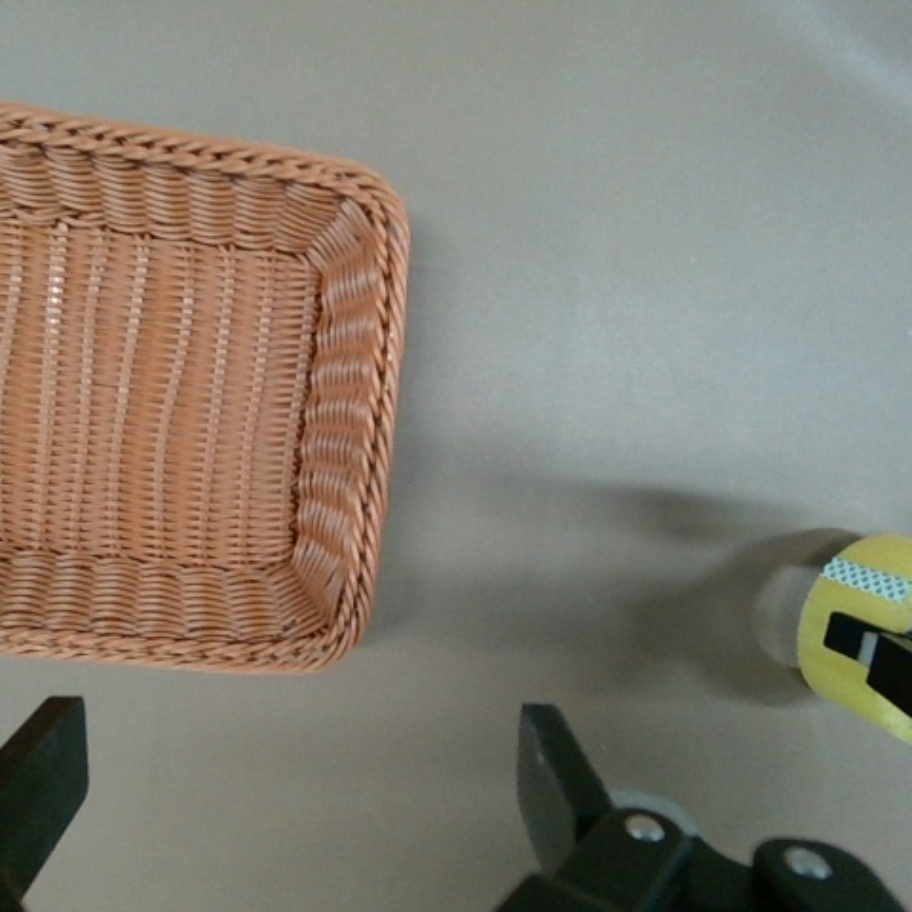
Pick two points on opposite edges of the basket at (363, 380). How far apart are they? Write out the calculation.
Physical span ≈ 24.5 cm
Edges: (38, 654), (76, 118)
Apparent span = √((76 - 38)² + (654 - 118)²) = 537 px
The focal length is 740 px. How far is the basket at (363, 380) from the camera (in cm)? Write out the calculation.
Distance = focal length × physical span / apparent span = 740 × 24.5 / 537 = 33.8 cm
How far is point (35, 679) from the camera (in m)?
0.406
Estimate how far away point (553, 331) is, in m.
0.422
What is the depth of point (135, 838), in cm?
42.5
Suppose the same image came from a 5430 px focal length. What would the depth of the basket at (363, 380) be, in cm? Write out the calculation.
Distance = focal length × physical span / apparent span = 5430 × 24.5 / 537 = 247.7 cm
